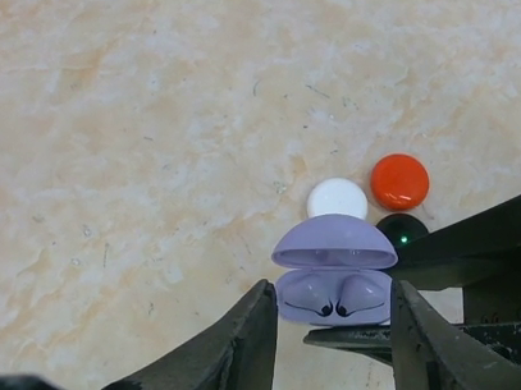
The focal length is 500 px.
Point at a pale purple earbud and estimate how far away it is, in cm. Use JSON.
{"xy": [360, 293], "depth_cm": 18.6}
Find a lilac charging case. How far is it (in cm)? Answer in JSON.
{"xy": [334, 253], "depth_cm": 18.6}
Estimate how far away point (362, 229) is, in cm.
18.5
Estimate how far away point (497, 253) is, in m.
0.182
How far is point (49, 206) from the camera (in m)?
0.387
